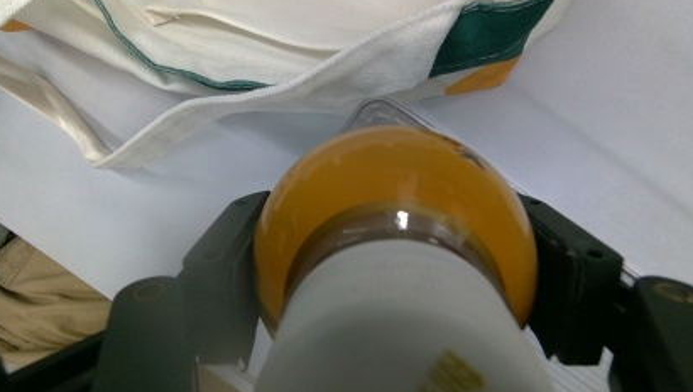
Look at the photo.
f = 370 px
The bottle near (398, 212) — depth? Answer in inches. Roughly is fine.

I'd say 3in.

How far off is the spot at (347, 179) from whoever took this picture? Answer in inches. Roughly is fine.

Looks like 3in.

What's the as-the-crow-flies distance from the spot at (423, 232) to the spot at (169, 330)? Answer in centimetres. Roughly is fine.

approx 5cm

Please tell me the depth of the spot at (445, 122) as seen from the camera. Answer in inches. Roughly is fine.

About 9in.

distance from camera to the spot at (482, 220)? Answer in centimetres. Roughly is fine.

It's about 7cm away.

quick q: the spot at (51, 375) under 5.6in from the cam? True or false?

True

